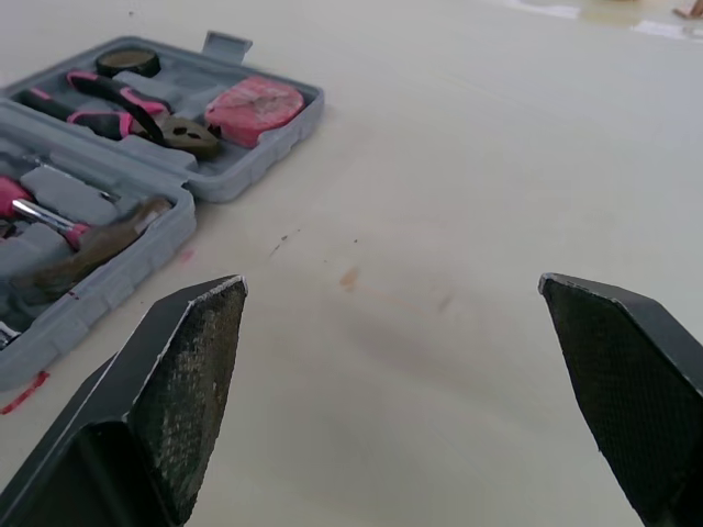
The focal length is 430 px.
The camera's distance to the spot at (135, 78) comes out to 30 centimetres.
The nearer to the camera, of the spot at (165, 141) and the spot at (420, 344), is the spot at (420, 344).
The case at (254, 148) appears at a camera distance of 25 centimetres.
